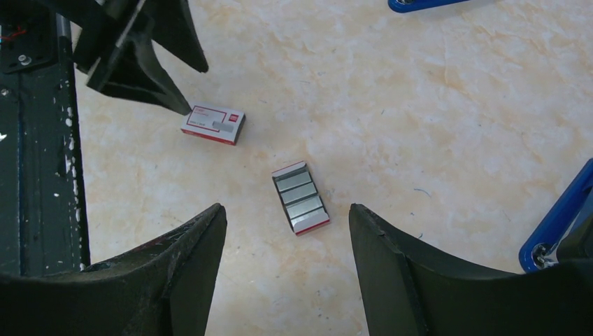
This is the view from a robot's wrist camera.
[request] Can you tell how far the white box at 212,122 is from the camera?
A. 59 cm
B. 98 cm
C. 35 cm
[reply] C
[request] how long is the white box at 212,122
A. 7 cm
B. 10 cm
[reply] A
